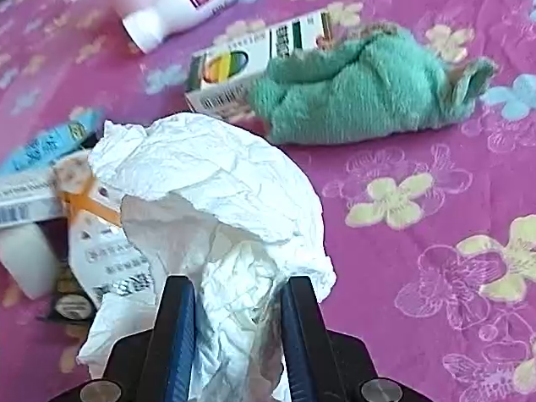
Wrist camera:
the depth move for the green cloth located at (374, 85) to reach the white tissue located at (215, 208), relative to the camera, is closer
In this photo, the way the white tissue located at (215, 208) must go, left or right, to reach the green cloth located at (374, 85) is right.
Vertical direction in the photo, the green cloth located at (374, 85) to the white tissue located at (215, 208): down.
